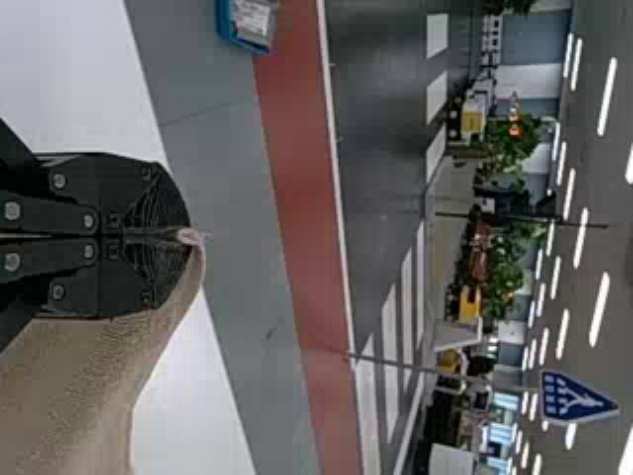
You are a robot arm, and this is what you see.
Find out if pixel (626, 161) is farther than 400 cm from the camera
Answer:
yes
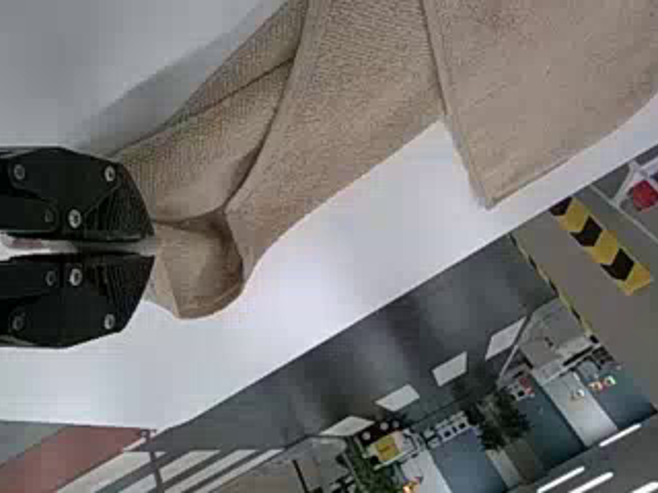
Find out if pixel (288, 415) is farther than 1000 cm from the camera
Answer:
no
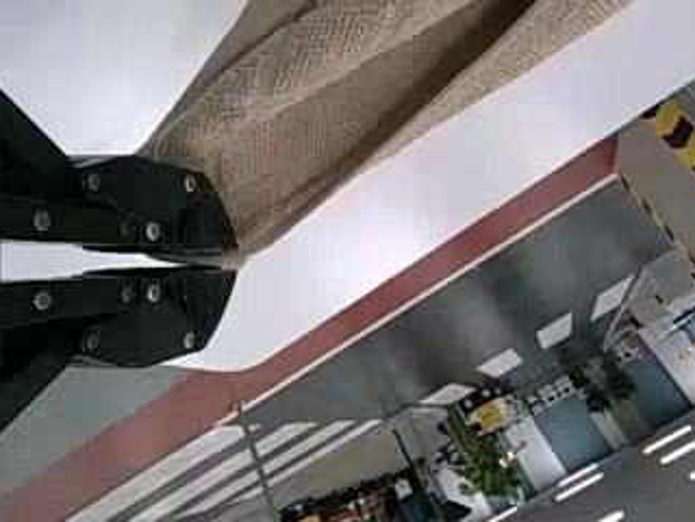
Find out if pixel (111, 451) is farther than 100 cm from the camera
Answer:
yes
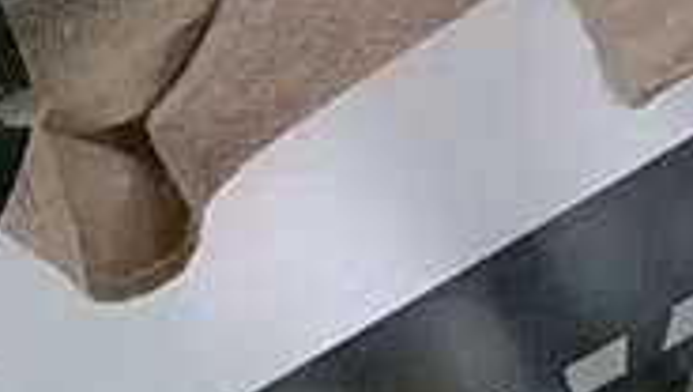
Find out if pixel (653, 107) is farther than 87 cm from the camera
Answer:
no
